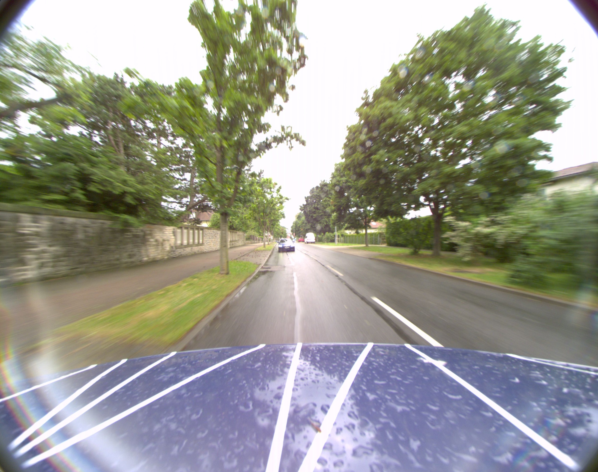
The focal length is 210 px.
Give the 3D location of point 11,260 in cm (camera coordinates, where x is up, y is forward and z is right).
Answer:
(-56, 525, -721)

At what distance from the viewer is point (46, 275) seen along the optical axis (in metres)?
6.04

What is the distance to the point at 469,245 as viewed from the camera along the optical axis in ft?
26.6

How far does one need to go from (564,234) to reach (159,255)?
586 inches

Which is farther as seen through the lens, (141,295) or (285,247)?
(285,247)

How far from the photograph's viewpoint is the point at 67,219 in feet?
21.7

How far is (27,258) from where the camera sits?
5.56 metres

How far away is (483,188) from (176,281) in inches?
482

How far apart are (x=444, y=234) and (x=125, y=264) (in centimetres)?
1672

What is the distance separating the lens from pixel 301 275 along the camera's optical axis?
9.19m

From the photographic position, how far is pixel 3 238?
5.13 m

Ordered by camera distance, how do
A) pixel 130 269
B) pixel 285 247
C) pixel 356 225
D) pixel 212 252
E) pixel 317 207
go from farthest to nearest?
pixel 317 207, pixel 356 225, pixel 285 247, pixel 212 252, pixel 130 269

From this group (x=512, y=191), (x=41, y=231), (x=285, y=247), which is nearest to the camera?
(x=41, y=231)

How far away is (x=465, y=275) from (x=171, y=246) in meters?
14.7

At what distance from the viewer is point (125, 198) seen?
8446mm

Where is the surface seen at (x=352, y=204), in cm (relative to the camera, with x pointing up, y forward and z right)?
(365, 2249, 560)

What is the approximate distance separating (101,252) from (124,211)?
4.53 meters

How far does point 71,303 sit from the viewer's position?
467 centimetres

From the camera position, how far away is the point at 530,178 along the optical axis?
7770mm

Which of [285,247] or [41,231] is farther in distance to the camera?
[285,247]

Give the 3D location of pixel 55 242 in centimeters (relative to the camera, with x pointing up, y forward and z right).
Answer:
(-11, 628, -731)

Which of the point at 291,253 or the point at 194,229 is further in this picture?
the point at 291,253

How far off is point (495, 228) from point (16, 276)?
1553 cm
